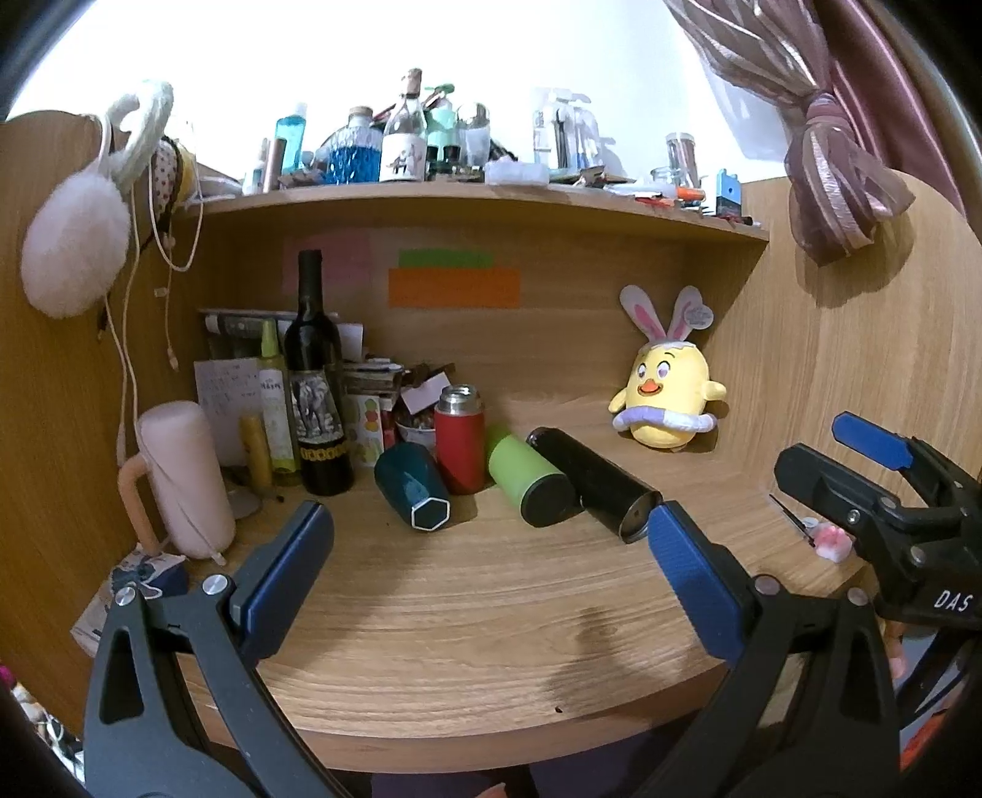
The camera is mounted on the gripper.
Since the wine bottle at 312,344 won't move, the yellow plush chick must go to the left in the image to meet it.
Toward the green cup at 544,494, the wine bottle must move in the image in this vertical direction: down.
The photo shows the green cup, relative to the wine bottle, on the right.
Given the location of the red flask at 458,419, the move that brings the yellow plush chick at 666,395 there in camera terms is 11.9 inches left, 1.1 inches down and 4.1 inches back.
